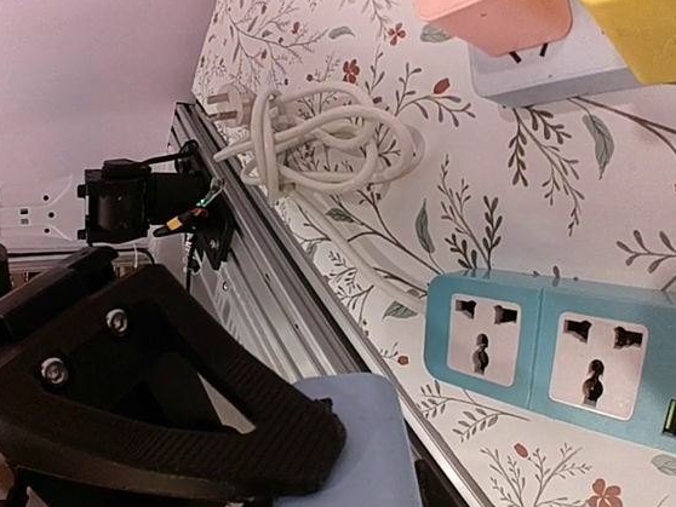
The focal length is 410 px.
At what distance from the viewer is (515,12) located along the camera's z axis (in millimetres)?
110

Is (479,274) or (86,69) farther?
(86,69)

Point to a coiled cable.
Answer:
(319, 140)

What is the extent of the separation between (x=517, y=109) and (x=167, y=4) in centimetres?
53.5

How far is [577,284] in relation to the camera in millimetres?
139

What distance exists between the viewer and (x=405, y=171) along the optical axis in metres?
0.229

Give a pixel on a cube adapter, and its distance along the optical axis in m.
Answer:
[482, 9], 0.110 m

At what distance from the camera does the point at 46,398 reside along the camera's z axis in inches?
2.62

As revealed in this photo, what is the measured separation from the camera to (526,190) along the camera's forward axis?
0.170 m

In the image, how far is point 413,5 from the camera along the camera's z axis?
0.705ft

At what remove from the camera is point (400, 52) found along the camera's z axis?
22.6cm

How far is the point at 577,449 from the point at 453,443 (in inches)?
2.89

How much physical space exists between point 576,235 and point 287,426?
142 mm

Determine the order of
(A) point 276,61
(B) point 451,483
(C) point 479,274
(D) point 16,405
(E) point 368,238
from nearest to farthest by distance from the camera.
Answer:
(D) point 16,405 → (C) point 479,274 → (B) point 451,483 → (E) point 368,238 → (A) point 276,61

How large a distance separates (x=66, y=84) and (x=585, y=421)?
67.8cm

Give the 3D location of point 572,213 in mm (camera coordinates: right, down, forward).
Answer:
(97, -17, 153)

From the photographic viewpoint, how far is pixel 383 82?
0.239 metres

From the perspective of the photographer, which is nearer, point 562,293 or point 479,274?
point 562,293

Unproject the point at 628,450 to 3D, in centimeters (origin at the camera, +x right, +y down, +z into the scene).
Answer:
(12.1, 8.1, 12.9)

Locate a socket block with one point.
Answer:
[549, 74]
